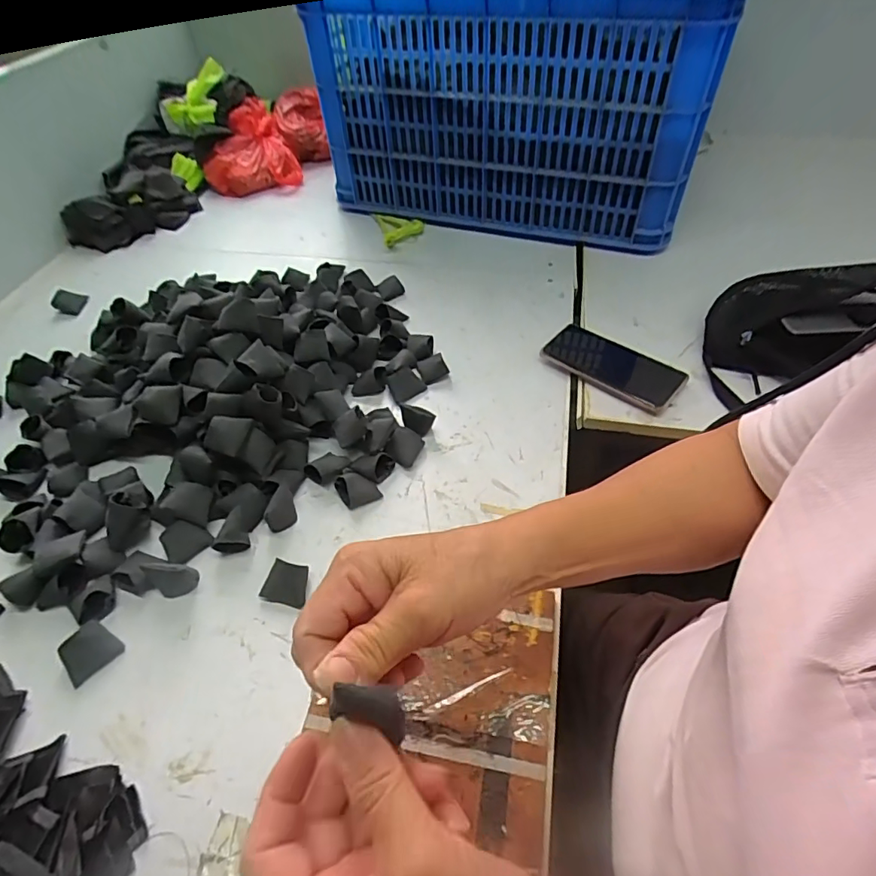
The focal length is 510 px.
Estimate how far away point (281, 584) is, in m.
0.452
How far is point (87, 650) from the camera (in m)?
0.416
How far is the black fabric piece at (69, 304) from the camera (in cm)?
74.3
